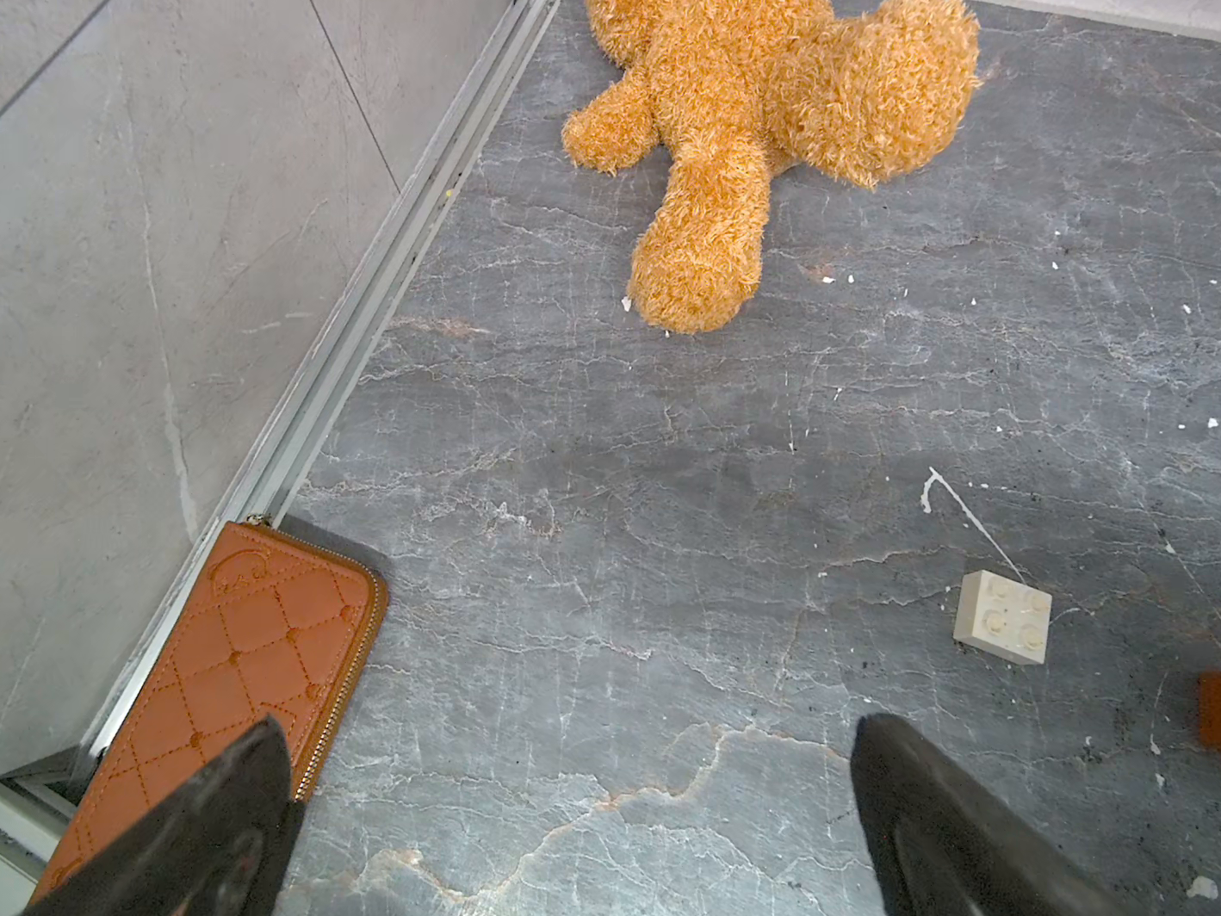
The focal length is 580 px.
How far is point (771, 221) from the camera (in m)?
0.390
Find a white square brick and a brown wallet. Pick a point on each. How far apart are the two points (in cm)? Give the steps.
White square brick: at (1000, 606), depth ~ 27.7 cm
Brown wallet: at (282, 614), depth ~ 29.6 cm
Offset across the image ~ 35.5 cm
Depth offset = 29.6 - 27.7 = 1.9 cm
Total distance = sqrt(offset across the image**2 + depth offset**2) = sqrt(35.5**2 + 1.9**2) = 35.6 cm
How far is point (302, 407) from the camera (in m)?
0.406
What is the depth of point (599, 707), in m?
0.295
